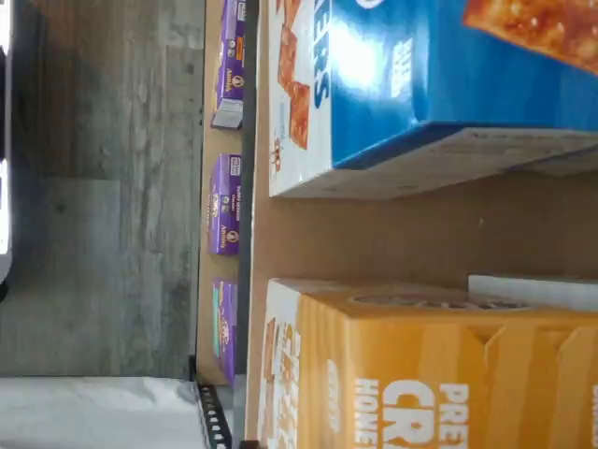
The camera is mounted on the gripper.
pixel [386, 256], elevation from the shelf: 0.0cm
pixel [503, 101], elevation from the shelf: 21.3cm
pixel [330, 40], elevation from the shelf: 13.1cm
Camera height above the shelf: 32.3cm
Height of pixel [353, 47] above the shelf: 15.6cm
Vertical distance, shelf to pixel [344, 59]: 14.6cm
